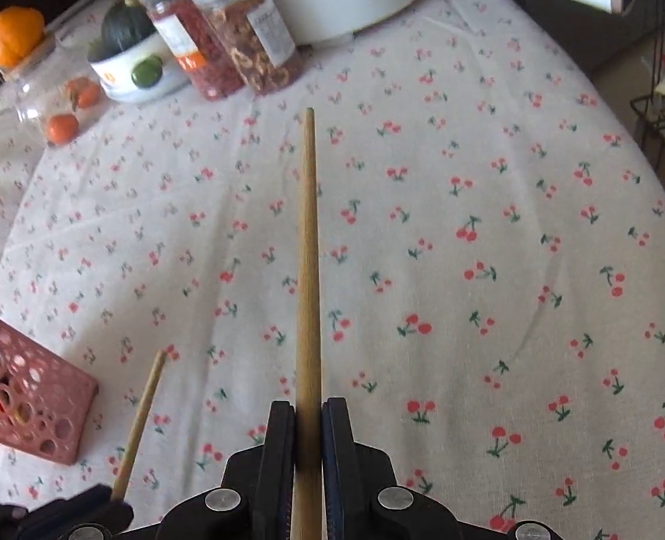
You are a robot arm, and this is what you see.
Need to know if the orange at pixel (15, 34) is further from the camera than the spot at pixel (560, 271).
Yep
